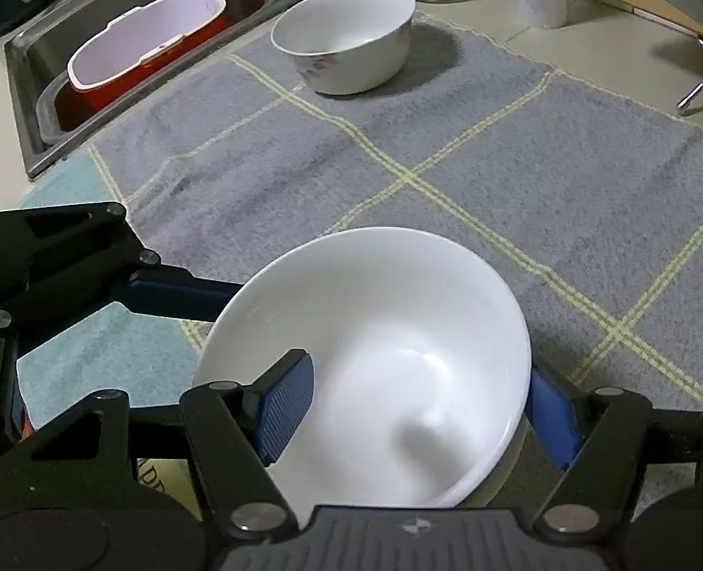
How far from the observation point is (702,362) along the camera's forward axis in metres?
0.202

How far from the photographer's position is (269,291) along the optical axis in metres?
0.176

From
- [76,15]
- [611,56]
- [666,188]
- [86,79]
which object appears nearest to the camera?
[666,188]

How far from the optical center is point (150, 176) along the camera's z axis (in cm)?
37.8

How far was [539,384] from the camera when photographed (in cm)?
11.8

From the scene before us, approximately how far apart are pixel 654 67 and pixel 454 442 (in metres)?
0.332

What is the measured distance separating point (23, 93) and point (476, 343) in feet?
2.394

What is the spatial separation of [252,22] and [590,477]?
0.541m

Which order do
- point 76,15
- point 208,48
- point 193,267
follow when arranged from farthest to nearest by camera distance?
point 76,15 > point 208,48 > point 193,267

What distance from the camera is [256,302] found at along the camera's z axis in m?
0.175

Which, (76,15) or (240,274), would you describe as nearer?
(240,274)

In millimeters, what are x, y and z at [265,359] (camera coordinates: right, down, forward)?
(-29, 25, 177)

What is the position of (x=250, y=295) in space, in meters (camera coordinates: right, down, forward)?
(-0.034, 0.004, 0.173)

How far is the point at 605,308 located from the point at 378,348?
0.397 feet

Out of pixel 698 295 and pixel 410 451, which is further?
pixel 698 295

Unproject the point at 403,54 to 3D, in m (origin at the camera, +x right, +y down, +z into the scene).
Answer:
(0.035, -0.166, 0.354)

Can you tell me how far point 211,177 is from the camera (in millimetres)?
354

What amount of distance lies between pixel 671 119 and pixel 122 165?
16.33 inches

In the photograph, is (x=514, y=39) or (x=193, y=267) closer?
(x=193, y=267)

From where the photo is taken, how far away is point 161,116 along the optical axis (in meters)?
0.427

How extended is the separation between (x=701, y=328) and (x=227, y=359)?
209mm

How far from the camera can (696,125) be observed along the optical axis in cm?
27.9

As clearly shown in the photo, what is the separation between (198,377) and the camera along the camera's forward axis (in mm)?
161
